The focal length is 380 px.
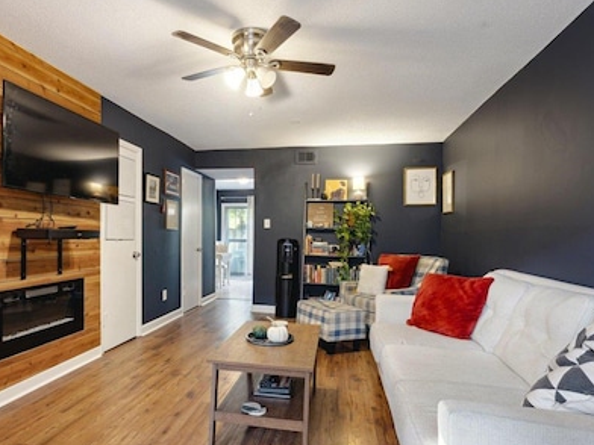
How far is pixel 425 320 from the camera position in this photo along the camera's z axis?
2.83 meters

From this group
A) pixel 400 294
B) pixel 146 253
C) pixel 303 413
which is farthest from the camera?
pixel 146 253

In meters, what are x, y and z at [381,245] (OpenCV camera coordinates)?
(1.14, 0.35, 5.45)

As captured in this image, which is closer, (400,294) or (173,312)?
(400,294)

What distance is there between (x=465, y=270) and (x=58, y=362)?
4026 millimetres

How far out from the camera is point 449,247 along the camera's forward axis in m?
4.95

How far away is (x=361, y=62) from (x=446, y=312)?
1900 mm

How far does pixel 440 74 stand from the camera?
3214 millimetres

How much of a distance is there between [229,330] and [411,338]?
247cm

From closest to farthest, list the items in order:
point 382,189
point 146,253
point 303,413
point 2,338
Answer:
point 303,413 → point 2,338 → point 146,253 → point 382,189

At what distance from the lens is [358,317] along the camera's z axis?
3767 millimetres

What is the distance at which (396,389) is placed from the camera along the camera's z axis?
1.83m

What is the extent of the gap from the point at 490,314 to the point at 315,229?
10.2ft

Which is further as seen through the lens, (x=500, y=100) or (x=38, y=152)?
(x=500, y=100)

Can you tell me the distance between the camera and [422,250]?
17.7ft

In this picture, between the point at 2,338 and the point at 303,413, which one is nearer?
the point at 303,413

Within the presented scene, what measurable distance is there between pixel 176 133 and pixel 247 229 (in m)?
4.88

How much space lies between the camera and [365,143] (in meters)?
5.45

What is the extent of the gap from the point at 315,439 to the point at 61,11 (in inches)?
111

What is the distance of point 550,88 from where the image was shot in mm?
2684

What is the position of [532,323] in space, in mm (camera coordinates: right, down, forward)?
(1205, 530, 2073)

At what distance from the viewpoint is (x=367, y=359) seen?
3.53m

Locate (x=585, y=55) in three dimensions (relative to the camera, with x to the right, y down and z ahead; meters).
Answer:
(1.57, -0.91, 2.31)
